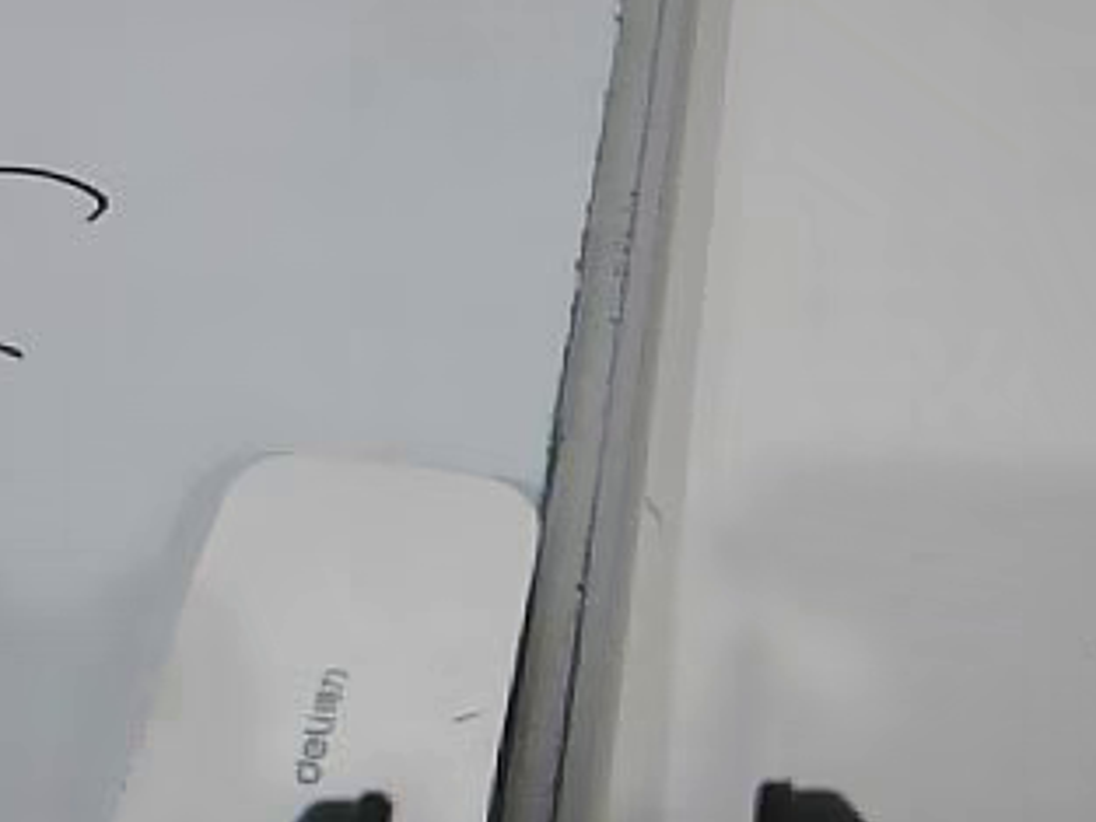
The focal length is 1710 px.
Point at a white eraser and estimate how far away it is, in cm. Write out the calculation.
Position in the image: (344, 652)
Edges: (144, 740), (486, 817)
Size in pixels = √((486 - 144)² + (817 - 740)²) = 351 px
True size ≈ 6.1 cm
Distance = focal length × true size / size in pixels = 1710 × 6.1 / 351 = 29.7 cm
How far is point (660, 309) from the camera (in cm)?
41.3
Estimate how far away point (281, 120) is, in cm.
43.1
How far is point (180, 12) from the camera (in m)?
0.452
